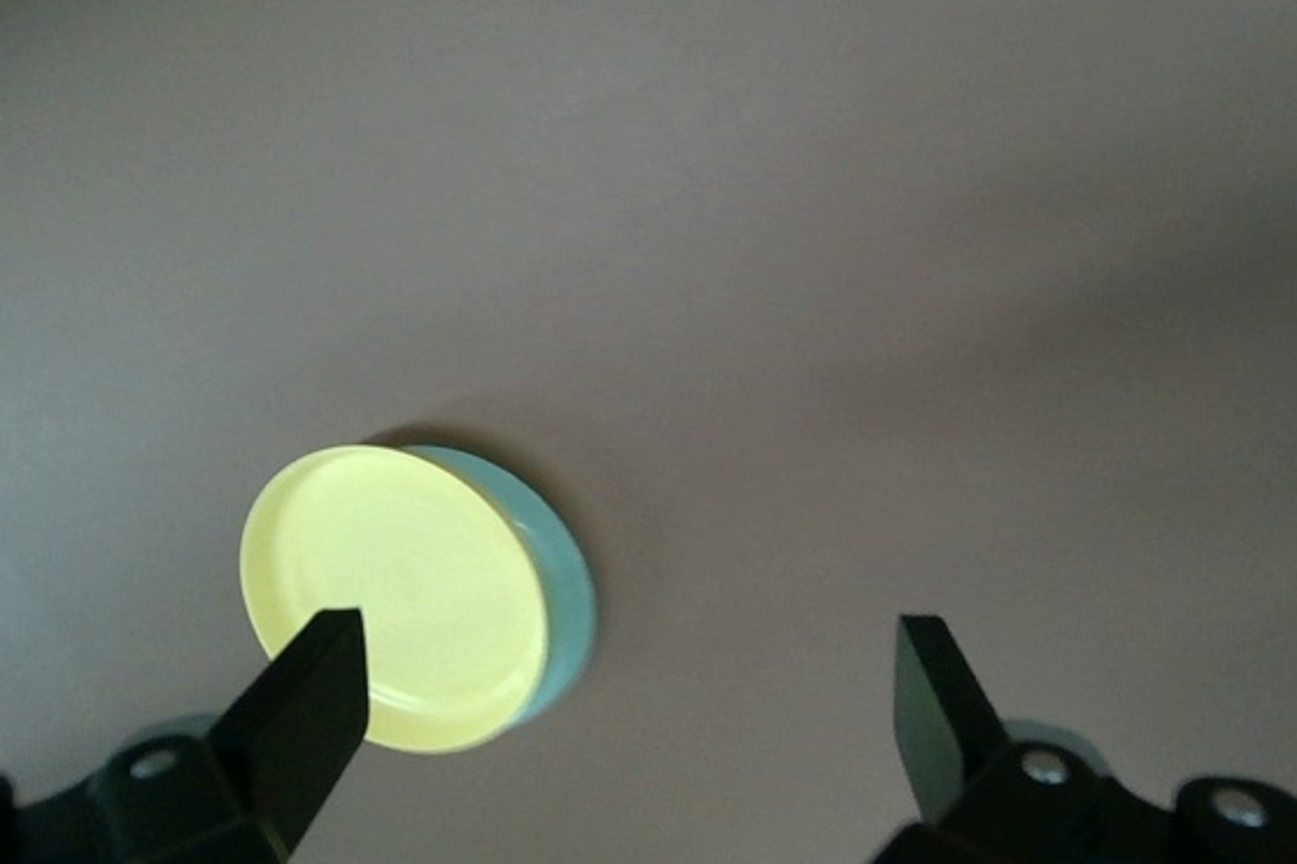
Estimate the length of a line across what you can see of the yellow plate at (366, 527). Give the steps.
True size ≈ 18.7 cm
Edges: (268, 485), (527, 701)
Size in pixels = √((527 − 268)² + (701 − 485)²) = 337 px
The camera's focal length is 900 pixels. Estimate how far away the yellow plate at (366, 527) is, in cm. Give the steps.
Depth = focal length × true size / size in pixels = 900 × 18.7 / 337 = 49.9 cm
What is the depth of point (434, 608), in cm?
50.8
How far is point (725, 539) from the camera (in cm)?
48.6
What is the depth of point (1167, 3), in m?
0.38
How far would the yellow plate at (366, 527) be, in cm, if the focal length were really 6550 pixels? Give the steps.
Depth = focal length × true size / size in pixels = 6550 × 18.7 / 337 = 363.5 cm
